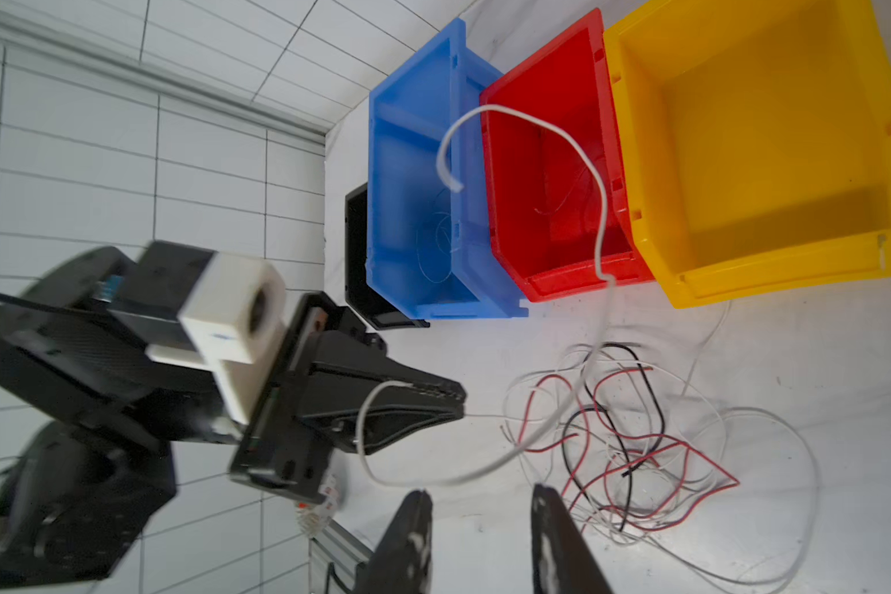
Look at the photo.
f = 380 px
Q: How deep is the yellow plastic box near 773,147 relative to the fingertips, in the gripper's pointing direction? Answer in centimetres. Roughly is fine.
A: ~21 centimetres
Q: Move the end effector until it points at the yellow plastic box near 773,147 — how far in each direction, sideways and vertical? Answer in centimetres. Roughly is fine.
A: right: 19 centimetres and up: 5 centimetres
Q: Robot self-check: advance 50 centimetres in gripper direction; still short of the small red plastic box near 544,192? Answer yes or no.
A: no
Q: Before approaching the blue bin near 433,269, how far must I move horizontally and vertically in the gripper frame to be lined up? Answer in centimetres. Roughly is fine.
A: left: 6 centimetres and down: 10 centimetres
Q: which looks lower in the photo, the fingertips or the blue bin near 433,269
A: the fingertips
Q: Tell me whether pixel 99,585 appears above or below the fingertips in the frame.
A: below
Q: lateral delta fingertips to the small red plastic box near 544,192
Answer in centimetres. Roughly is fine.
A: right: 6 centimetres
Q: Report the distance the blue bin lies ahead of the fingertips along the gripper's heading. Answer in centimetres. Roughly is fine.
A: ~36 centimetres
